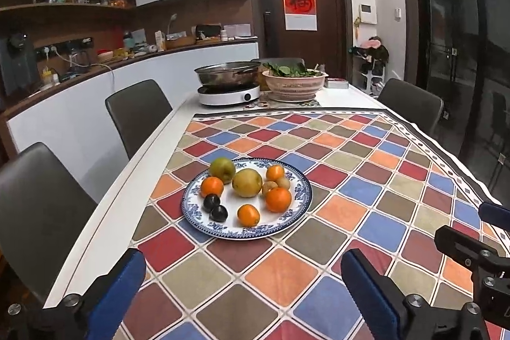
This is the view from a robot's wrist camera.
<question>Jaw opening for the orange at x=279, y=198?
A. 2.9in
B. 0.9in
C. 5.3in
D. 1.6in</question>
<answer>D</answer>
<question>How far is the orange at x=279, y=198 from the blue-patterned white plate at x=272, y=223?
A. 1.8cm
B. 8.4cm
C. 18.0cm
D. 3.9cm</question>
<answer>D</answer>
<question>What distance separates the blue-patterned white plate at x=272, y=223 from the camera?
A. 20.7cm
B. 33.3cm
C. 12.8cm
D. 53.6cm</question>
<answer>B</answer>
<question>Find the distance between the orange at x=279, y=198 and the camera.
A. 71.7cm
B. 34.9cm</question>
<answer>B</answer>
